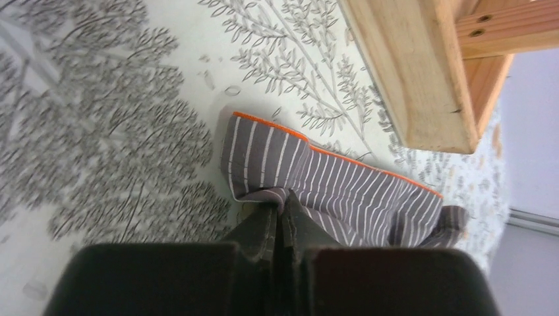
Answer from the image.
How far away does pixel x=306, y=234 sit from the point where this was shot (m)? Close to 0.085m.
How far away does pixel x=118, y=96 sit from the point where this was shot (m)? Close to 0.102m.
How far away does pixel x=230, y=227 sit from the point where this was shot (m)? Close to 0.141m.
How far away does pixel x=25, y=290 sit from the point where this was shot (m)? Close to 0.092m.
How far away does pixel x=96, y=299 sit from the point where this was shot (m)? Close to 0.030m.
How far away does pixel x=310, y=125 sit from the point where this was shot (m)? Close to 0.169m.
